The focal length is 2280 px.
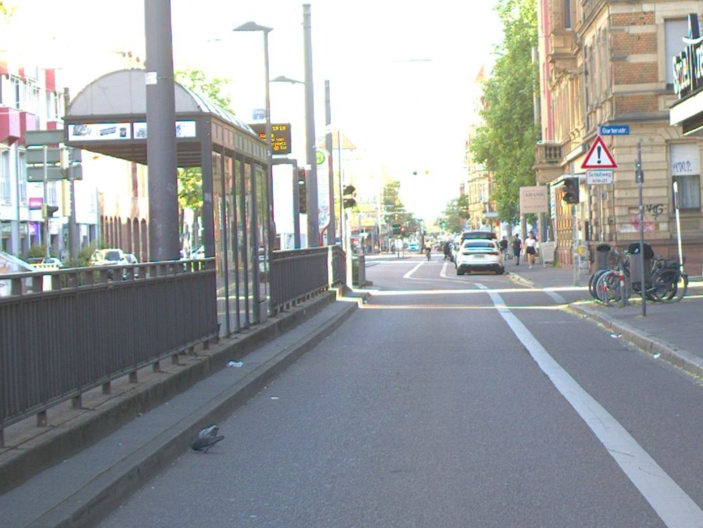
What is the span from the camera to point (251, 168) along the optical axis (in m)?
28.0

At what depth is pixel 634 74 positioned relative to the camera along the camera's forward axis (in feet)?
223

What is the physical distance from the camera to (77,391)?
15.0 m

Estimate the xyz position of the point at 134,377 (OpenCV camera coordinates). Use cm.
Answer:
(-166, 87, 1755)

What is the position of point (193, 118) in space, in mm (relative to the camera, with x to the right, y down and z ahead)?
(-1744, -1597, 25308)

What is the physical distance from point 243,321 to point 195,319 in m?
5.16

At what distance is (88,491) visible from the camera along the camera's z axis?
12.5 metres

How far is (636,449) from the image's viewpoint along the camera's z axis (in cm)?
1606

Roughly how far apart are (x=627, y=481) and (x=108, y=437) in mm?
3550

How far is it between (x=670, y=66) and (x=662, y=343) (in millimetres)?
37531

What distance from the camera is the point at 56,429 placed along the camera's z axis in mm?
14352

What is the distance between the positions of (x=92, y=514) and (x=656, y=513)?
3086mm

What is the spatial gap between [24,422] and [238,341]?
12348 mm

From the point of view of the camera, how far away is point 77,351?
15098 mm

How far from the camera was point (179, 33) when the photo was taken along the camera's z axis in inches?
902

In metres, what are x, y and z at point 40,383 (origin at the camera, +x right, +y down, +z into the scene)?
(-1.85, 0.71, 13.68)

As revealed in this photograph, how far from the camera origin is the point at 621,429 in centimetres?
1770
